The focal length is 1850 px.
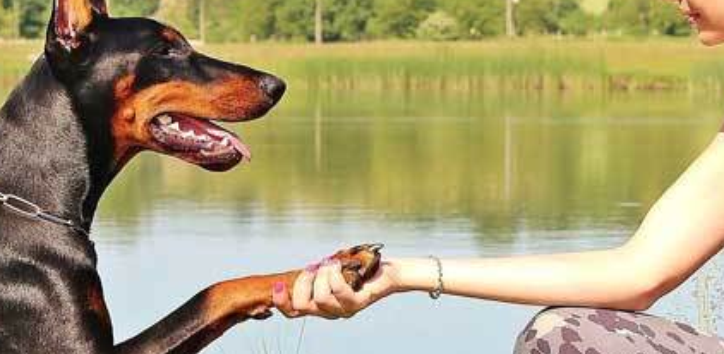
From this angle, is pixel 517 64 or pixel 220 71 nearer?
pixel 220 71

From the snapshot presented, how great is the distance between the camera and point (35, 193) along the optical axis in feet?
11.4

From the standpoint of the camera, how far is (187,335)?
3.33m

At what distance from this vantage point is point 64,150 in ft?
11.6

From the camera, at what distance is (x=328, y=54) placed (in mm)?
37036

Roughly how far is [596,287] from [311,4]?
2419 inches

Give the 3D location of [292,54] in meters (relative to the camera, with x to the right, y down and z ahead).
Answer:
(-1.43, -2.52, 38.15)

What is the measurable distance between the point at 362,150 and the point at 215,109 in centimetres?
1579

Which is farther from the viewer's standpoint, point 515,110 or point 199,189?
point 515,110

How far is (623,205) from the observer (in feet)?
44.3

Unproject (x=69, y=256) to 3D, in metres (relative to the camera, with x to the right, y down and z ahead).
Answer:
(-0.54, 0.15, 3.43)

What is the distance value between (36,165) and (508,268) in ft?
2.98

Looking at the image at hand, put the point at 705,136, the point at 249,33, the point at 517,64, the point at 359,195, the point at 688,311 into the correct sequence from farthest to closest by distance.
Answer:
the point at 249,33 → the point at 517,64 → the point at 705,136 → the point at 359,195 → the point at 688,311

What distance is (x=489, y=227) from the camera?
1226cm

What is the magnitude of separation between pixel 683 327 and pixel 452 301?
212 inches

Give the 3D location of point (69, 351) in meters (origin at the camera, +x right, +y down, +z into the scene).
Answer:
(-0.52, 0.31, 3.35)

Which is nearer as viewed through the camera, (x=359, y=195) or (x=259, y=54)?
(x=359, y=195)

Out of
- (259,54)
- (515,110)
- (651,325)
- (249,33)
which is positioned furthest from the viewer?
(249,33)

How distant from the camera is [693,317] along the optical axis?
716 cm

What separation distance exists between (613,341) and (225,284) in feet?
2.36

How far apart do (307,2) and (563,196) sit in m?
50.4

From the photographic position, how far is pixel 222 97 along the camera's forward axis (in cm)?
379

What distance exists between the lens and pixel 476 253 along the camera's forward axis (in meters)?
10.7
